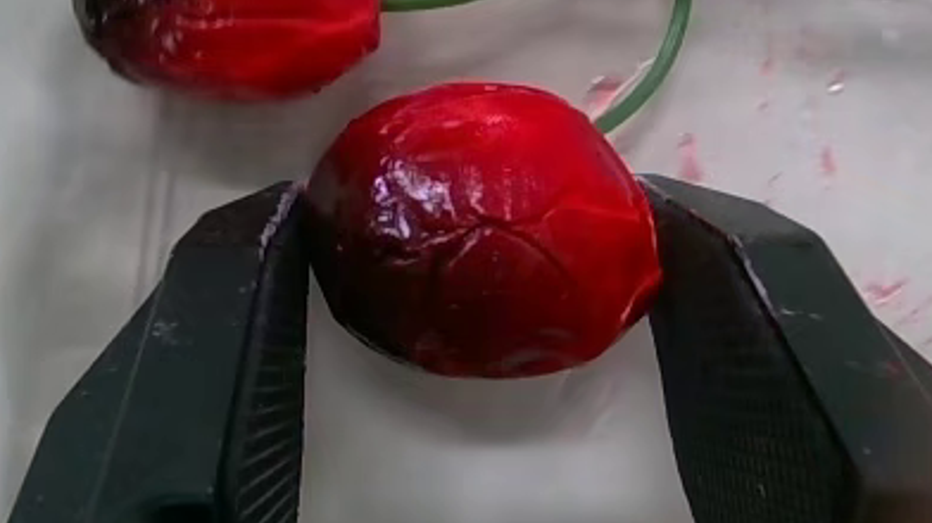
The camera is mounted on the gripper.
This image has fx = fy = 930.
i need the depth for the red cherry seen at 479,227
Use centimetres.
8.0 centimeters.
How far should the jaws open to grab the red cherry seen at 479,227? Use centimetres.
3.1 centimeters.
